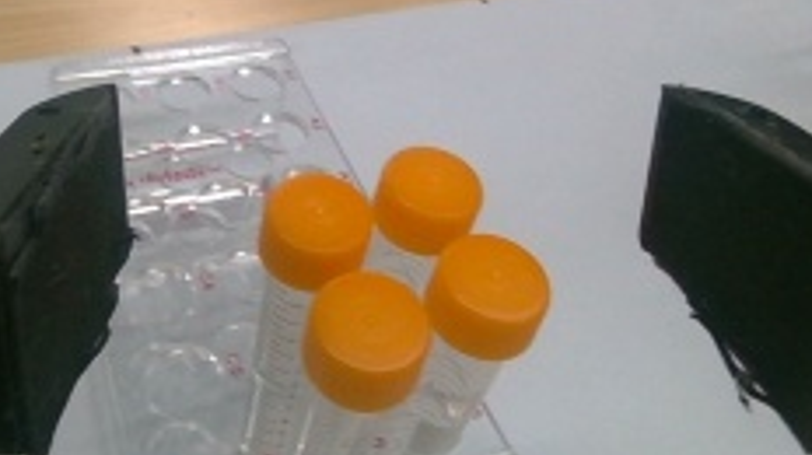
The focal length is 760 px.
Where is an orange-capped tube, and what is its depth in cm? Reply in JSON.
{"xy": [428, 190], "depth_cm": 14.9}
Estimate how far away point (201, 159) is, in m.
0.220
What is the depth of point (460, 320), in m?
0.131
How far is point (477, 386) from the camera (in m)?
0.144
